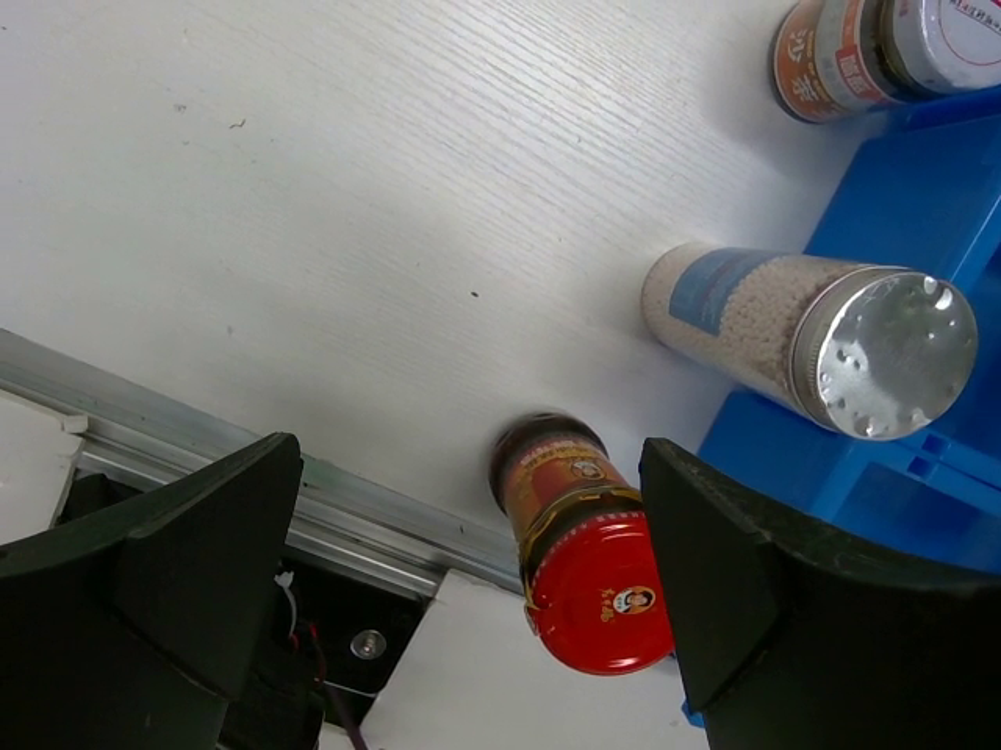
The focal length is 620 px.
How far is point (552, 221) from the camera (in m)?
0.32
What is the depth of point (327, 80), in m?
0.28
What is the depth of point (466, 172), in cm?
30.4
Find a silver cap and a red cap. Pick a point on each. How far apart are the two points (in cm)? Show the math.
Silver cap: pixel (884, 350), depth: about 19.4 cm
Red cap: pixel (599, 613), depth: about 22.2 cm
Gap across the image: about 12.7 cm
Depth gap = 22.2 - 19.4 = 2.8 cm
Total distance = sqrt(gap across the image^2 + depth gap^2) = sqrt(12.7^2 + 2.8^2) = 13.0 cm
